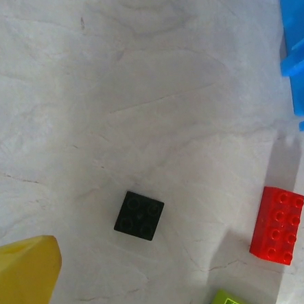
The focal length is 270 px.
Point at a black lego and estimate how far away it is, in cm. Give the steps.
Pixel: (139, 216)
Endpoints: (132, 235), (145, 196)
Size in pixels = √((145 − 132)² + (235 − 196)²) = 41 px
Physical size ≈ 3.2 cm
Depth = focal length × physical size / size in pixels = 270 × 3.2 / 41 = 21.1 cm
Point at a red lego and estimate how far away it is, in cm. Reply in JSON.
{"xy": [276, 225], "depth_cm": 23.4}
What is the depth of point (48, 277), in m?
0.087
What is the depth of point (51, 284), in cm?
8.8
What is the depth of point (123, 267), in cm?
22.2
